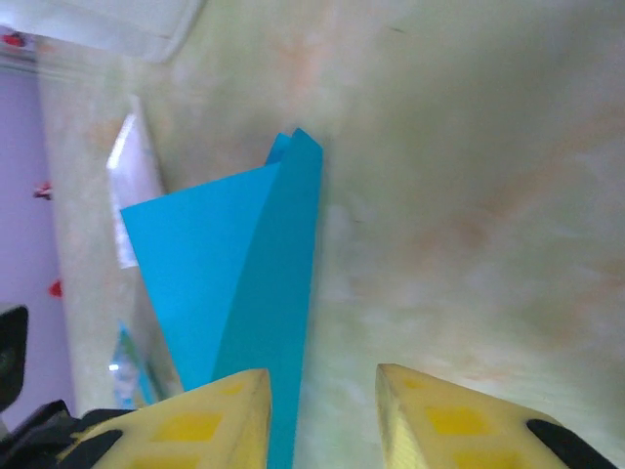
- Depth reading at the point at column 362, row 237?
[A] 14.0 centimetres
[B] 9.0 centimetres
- A
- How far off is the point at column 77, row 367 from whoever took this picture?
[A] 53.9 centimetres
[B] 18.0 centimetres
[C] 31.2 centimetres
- A
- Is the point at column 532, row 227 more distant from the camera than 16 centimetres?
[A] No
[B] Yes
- A
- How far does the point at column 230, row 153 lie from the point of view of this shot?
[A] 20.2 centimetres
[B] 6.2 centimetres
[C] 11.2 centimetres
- A
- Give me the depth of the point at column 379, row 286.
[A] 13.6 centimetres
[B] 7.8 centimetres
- A
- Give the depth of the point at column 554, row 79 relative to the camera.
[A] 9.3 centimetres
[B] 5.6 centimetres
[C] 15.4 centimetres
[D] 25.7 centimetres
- A
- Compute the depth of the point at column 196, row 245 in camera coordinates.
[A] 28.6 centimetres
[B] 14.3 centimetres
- B
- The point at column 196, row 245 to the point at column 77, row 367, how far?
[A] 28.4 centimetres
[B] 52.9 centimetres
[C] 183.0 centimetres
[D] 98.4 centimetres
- B
